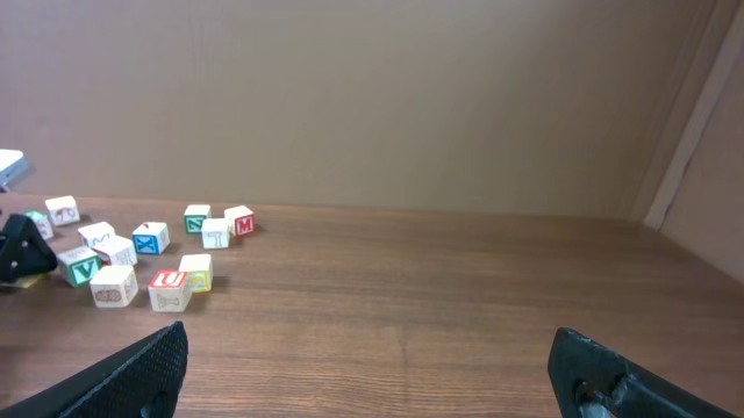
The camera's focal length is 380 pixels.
quick check: the green-lettered cube at <78, 260> left or right of the tool tip
Tell me briefly. Answer: Easy: left.
The pale wooden cube at <114, 288>, relative to the gripper: left side or right side? Tell me briefly. Answer: I'm going with left.
Range to the green-lettered cube at <78, 260>? Tell me briefly. Answer: Around 39.7 cm.
What is the remaining forward travel for the fingers to reach the pale wooden cube at <114, 288>? Tell me briefly. Answer: About 22.9 cm.
